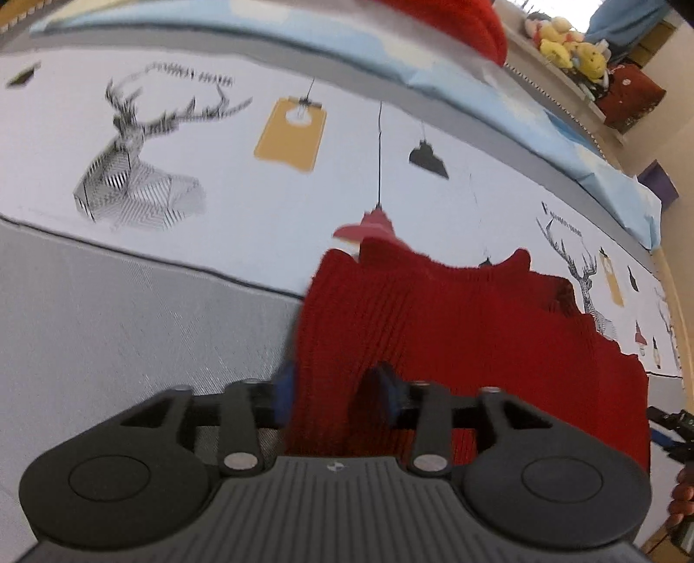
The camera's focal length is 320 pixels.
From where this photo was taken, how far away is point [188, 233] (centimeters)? ~21.4 centimeters
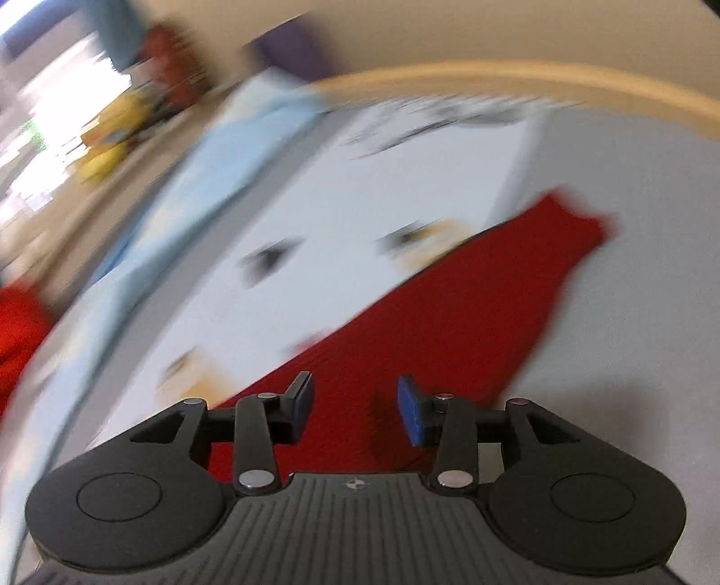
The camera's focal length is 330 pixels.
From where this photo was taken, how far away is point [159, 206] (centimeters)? ~57.7 centimeters
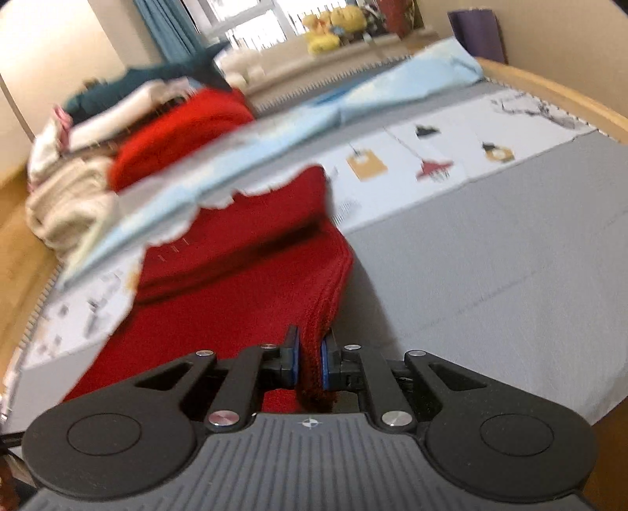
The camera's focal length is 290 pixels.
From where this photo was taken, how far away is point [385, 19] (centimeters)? ~104.6 centimeters
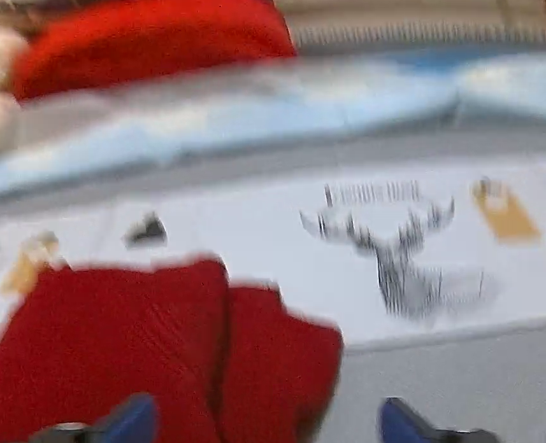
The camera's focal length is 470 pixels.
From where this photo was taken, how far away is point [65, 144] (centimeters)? ~84.0 centimeters
